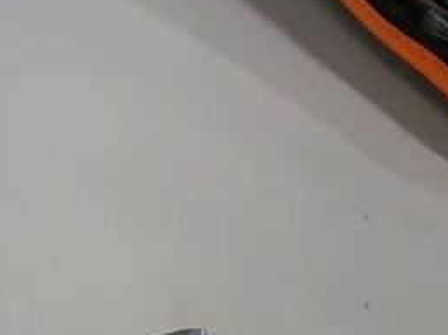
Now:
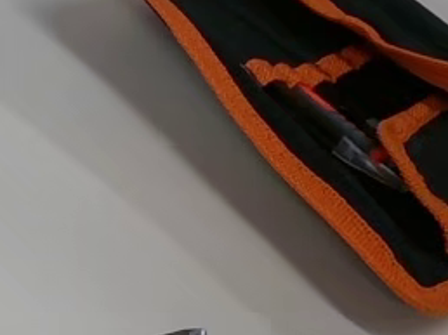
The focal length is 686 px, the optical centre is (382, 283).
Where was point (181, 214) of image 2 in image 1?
[297, 84]
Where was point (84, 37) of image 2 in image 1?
out of view
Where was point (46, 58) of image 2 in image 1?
out of view
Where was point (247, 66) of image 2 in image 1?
out of view
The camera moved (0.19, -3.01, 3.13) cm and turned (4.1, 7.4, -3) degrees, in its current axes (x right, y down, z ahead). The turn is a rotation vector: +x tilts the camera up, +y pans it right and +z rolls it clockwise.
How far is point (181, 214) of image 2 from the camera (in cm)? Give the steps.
Match in image 1: (297, 84)
Lens distortion: small
Without the rotation = (297, 84) rotated by (-4.1, -7.4, 3) degrees = (217, 126)
Disparity in y = 126 - 214 = -88 px
Pixels from centre = 126 - 283 = -157 px
Depth = (focal length * move down - pixels from centre * move ahead) / disparity = (686 * (-3.01) - (-157) * 3.13) / (-88) = (-2064.86 - (-491.41)) / (-88) = -1573.45 / (-88) = 17.9 cm
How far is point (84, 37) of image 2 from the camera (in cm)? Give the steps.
Match in image 1: out of view, so can't triangulate
Estimated depth ≈ 20.9 cm
